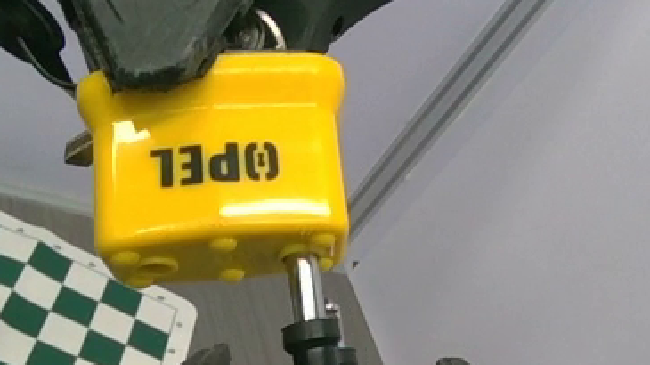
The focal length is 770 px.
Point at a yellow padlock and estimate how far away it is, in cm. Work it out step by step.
Location: (218, 152)
Edges: (97, 185), (339, 153)
Apparent size = sqrt((339 - 97)^2 + (185 - 153)^2) = 244 px
Real size ≈ 4.3 cm
Distance from the camera = focal length * real size / apparent size = 770 * 4.3 / 244 = 13.6 cm
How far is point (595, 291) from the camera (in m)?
0.740
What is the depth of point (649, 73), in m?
0.737
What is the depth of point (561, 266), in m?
0.776
